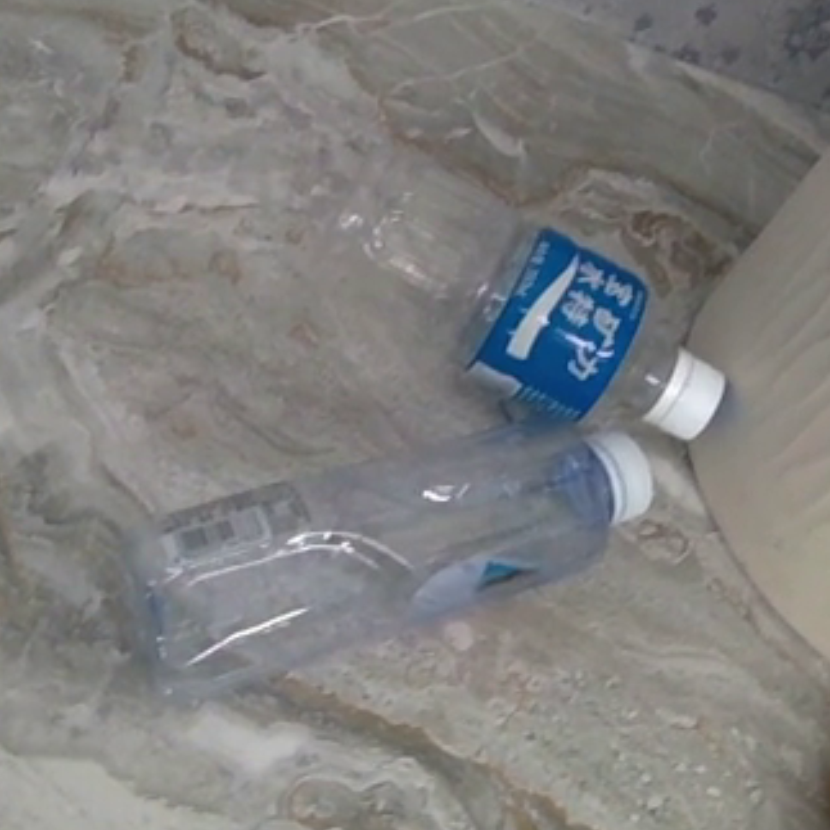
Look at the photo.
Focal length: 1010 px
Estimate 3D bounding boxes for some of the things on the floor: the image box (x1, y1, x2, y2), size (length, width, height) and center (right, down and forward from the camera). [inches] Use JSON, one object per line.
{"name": "clear plastic bottle", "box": [128, 424, 653, 696], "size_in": [7.0, 2.0, 2.1], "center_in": [-0.2, 1.7, 13.5]}
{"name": "clear plastic bottle", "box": [337, 154, 725, 439], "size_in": [6.6, 4.0, 2.5], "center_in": [1.8, -2.1, 15.7]}

